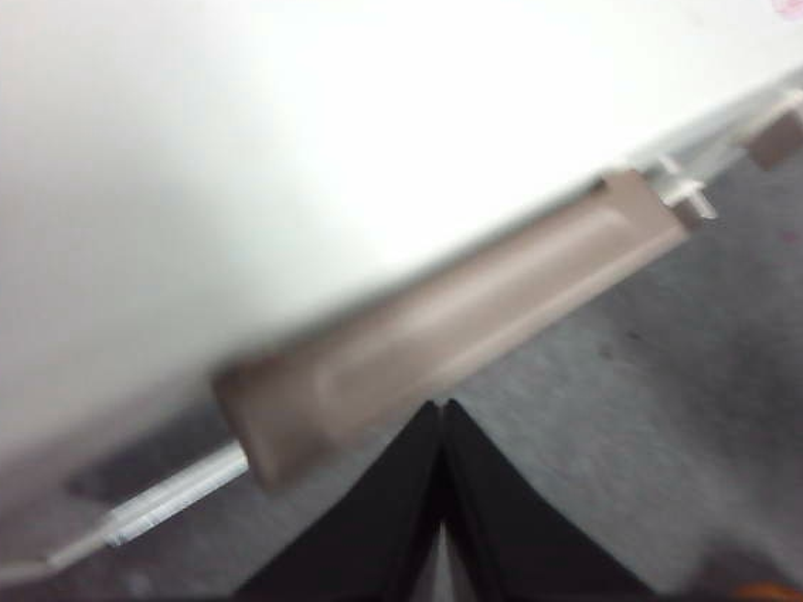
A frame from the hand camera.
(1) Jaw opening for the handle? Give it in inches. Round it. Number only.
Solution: 1
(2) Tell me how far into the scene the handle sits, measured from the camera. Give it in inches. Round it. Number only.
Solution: 6
